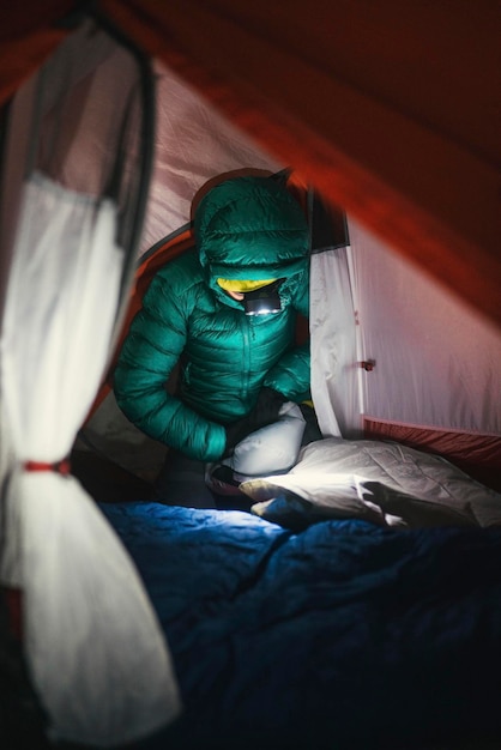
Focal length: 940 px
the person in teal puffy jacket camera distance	247 centimetres
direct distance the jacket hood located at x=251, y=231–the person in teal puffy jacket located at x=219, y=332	30 centimetres
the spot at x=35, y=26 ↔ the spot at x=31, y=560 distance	93 centimetres
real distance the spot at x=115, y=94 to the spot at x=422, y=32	63 centimetres
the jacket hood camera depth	231 centimetres
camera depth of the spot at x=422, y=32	185 centimetres
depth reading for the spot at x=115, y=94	170 centimetres
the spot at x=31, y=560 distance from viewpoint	166 centimetres
